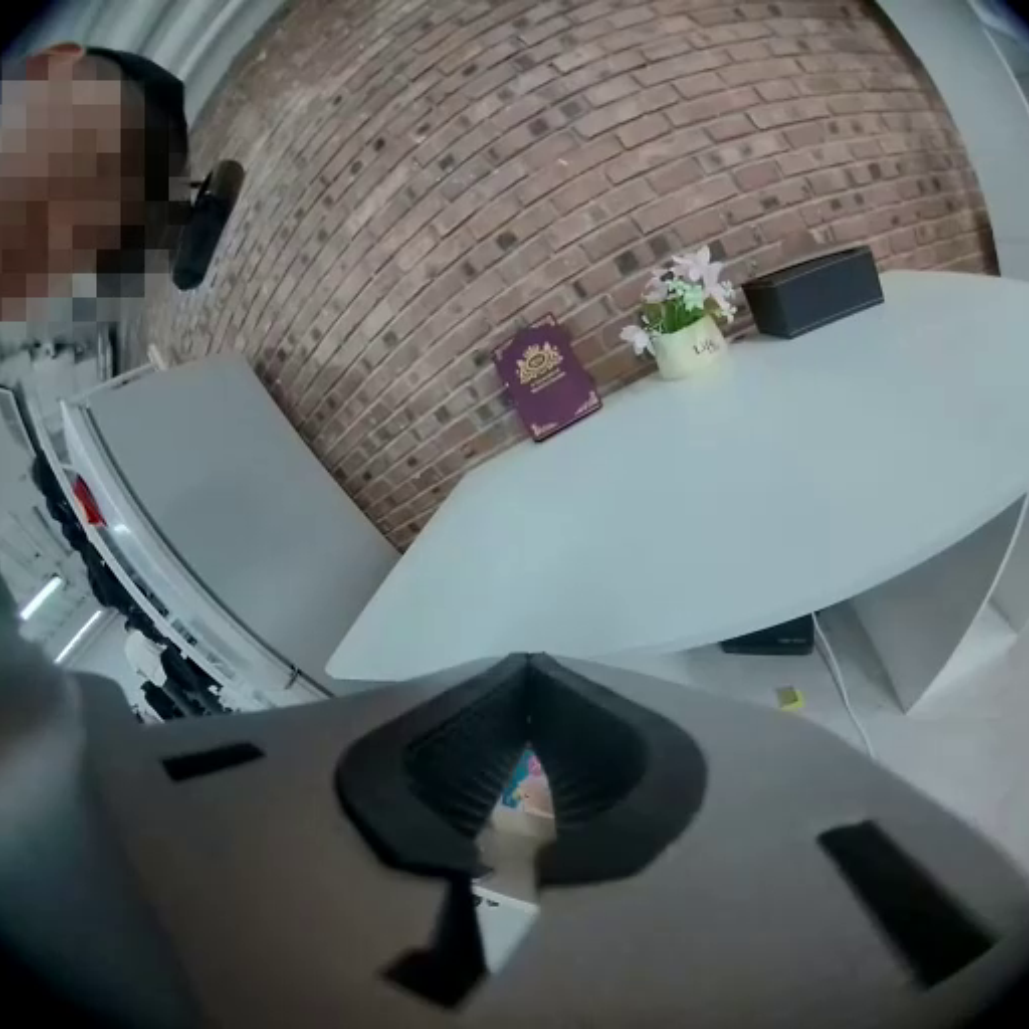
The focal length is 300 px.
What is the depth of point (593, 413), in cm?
58.5
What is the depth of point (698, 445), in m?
0.292
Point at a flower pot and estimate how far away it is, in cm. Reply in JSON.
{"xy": [688, 324], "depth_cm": 41.1}
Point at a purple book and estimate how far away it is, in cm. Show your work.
Location: (545, 378)
Edge pixels: (509, 397), (578, 360)
Apparent size = √((578 - 509)² + (397 - 360)²) = 78 px
Physical size ≈ 15.6 cm
Distance from the camera = focal length · physical size / apparent size = 300 · 15.6 / 78 = 60.0 cm
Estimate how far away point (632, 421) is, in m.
0.446
